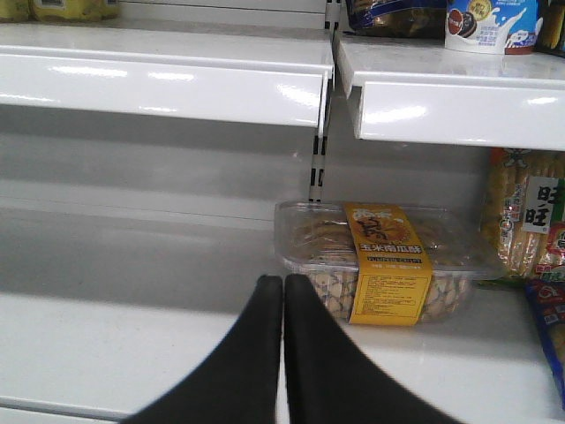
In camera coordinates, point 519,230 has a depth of 547 mm.
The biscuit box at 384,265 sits 436 mm from the camera.
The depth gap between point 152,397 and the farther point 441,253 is 68 mm.
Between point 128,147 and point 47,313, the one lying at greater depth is point 128,147.
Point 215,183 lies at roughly 661 mm from the camera.
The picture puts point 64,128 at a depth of 655 mm.
